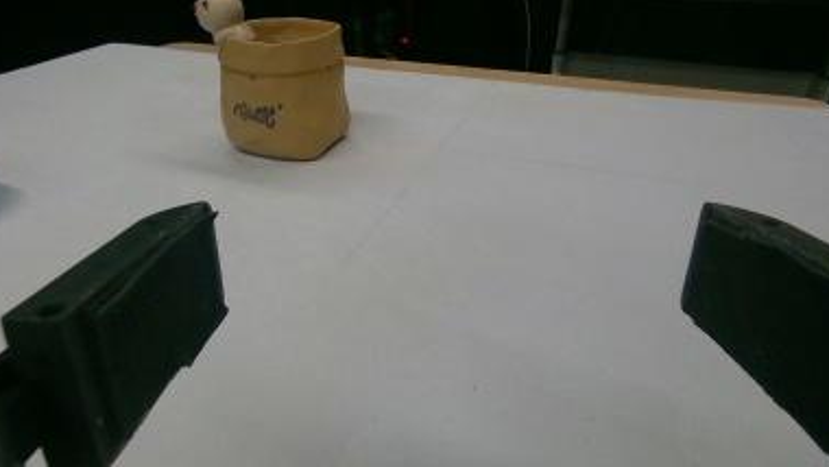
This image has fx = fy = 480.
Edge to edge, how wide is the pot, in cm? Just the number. 7.7
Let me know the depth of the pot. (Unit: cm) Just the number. 28.2
